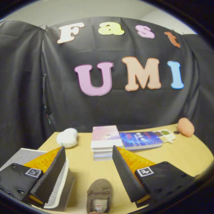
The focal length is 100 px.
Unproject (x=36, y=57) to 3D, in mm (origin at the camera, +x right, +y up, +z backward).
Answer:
(-643, 559, -627)

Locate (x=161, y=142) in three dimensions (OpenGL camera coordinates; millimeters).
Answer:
(367, -256, -535)

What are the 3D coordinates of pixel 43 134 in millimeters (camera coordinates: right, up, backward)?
(-599, -307, -758)

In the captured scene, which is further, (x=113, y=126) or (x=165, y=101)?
(x=165, y=101)

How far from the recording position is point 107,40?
707 mm

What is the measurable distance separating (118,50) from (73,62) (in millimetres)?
427

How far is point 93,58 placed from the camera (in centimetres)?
75.7

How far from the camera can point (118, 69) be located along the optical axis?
790 mm

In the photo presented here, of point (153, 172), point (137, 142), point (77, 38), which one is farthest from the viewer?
point (77, 38)

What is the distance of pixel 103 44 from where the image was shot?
0.719 metres

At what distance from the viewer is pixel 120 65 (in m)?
0.779

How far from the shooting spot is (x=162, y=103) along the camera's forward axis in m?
0.872

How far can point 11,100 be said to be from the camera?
41.4cm

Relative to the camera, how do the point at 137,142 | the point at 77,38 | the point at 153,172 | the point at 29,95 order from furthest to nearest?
1. the point at 77,38
2. the point at 29,95
3. the point at 137,142
4. the point at 153,172

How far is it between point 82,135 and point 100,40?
0.987 m

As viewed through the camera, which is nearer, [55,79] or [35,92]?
[35,92]

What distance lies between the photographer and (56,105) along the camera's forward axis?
84.7cm

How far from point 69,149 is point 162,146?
0.625 metres

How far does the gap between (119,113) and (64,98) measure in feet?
1.781

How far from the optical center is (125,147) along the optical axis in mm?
478

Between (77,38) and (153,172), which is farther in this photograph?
(77,38)

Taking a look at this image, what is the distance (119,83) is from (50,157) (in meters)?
0.816

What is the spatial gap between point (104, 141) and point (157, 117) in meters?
0.680
